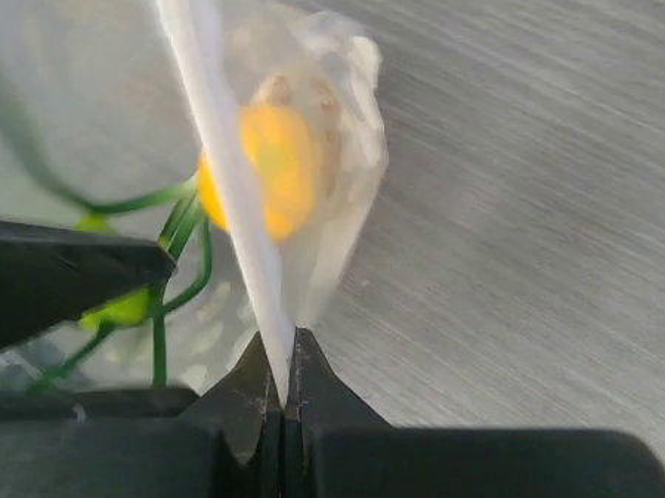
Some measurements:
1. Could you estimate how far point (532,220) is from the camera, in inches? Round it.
The range from the camera to point (532,220) is 13 inches.
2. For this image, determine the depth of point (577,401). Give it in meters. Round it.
The estimated depth of point (577,401) from the camera is 0.33 meters.
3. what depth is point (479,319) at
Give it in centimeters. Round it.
The estimated depth of point (479,319) from the camera is 34 centimeters.
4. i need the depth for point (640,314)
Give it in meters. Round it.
From where the picture was taken, point (640,314) is about 0.32 meters away.
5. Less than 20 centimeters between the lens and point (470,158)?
No
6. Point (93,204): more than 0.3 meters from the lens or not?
Yes
